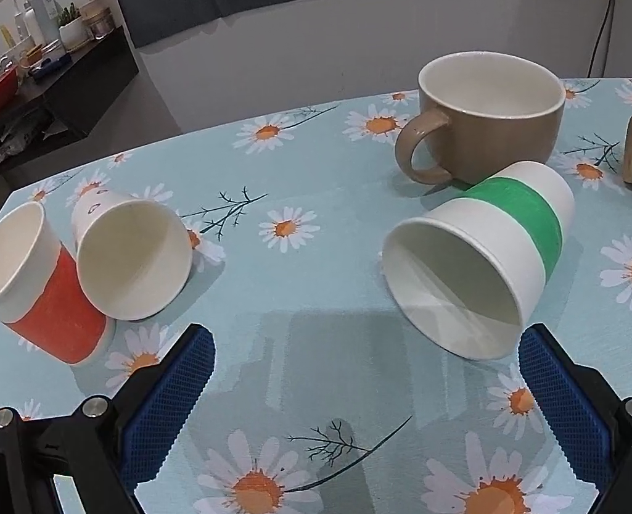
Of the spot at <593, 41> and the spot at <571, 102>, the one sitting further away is the spot at <593, 41>.
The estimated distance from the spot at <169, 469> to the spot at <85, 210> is 0.157 meters.
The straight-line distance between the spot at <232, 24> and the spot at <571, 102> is 0.726 meters.
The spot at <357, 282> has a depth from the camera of 0.214 meters.
